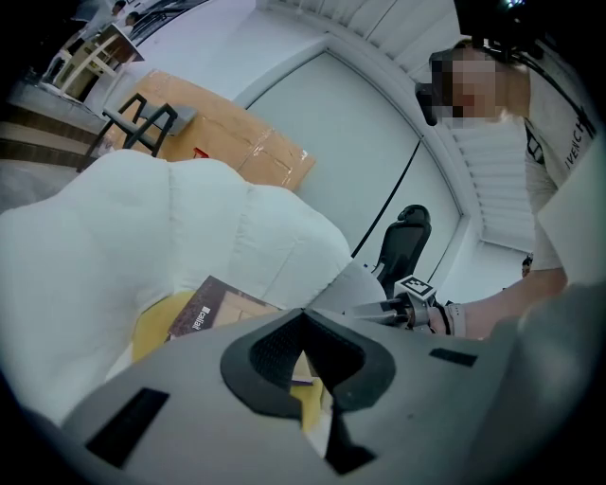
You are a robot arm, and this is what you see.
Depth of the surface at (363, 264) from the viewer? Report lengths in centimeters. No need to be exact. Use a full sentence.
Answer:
The estimated depth of the surface at (363, 264) from the camera is 147 cm.
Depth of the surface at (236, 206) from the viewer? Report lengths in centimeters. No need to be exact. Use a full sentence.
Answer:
The estimated depth of the surface at (236, 206) from the camera is 34 cm.
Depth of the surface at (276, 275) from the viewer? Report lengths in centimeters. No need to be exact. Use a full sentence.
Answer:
The estimated depth of the surface at (276, 275) from the camera is 39 cm.
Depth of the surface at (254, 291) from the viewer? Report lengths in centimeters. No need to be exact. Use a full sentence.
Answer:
The estimated depth of the surface at (254, 291) from the camera is 36 cm.
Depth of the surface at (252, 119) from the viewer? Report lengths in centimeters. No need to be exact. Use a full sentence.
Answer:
The estimated depth of the surface at (252, 119) from the camera is 80 cm.
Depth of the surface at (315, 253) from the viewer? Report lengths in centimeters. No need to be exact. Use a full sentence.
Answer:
The estimated depth of the surface at (315, 253) from the camera is 43 cm.
